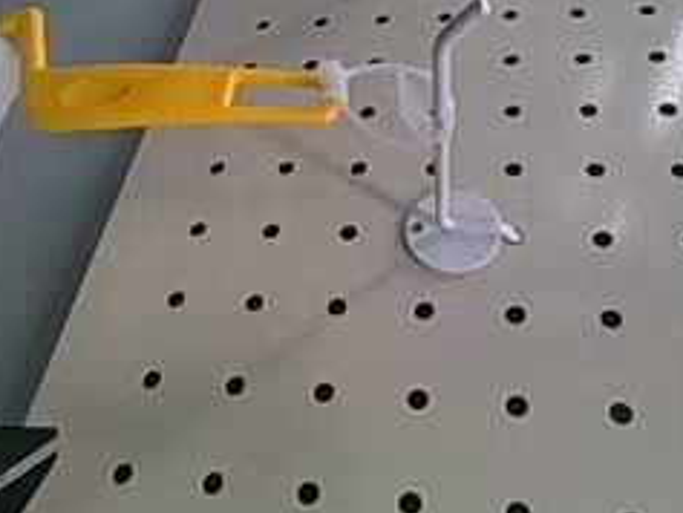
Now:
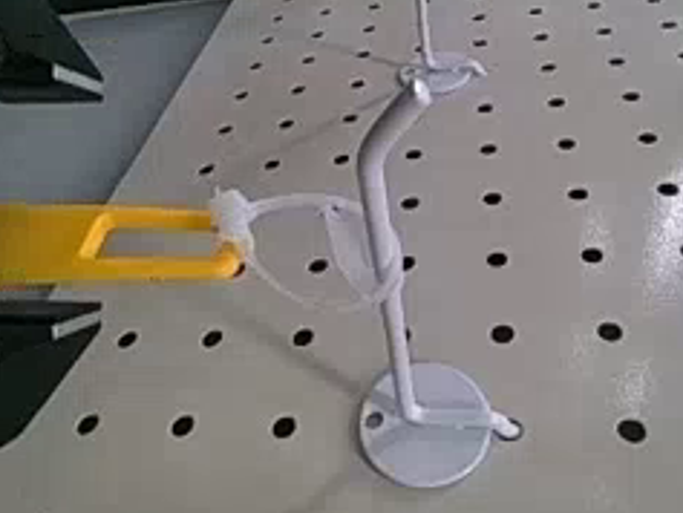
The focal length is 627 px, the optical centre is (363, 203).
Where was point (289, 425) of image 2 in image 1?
[352, 230]
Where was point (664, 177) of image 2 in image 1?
[656, 45]
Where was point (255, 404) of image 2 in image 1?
[324, 217]
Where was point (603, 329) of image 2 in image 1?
[591, 168]
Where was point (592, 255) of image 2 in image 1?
[588, 110]
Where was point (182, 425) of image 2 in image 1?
[270, 230]
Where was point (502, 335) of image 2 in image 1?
[513, 170]
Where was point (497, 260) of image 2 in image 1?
[512, 112]
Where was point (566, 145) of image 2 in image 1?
[577, 14]
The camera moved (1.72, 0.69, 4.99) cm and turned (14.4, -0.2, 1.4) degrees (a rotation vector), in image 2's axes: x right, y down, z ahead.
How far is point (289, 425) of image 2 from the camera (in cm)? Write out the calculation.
In image 1: (352, 230)
Lens distortion: small
With the camera's turn undone = (352, 230) rotated by (-14.4, 0.2, -1.4) degrees = (356, 393)
Parallax in x = 356 - 289 = 67 px
Pixels from centre = 356 - 363 = -7 px
Depth = (focal length · move right - pixels from centre · move ahead) / parallax = (627 · 1.72 - (-7) · 4.99) / 67 = (1078.44 - (-34.93)) / 67 = 1113.37 / 67 = 16.6 cm
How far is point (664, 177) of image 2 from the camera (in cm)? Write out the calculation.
In image 1: (656, 45)
Lens distortion: small
With the camera's turn undone = (656, 45) rotated by (-14.4, 0.2, -1.4) degrees = (647, 199)
Parallax in y = 199 - 177 = 22 px
Pixels from centre = 199 - 203 = -4 px
Depth = (focal length · move down - pixels from centre · move ahead) / parallax = (627 · 0.69 - (-4) · 4.99) / 22 = (432.63 - (-19.96)) / 22 = 452.59 / 22 = 20.6 cm
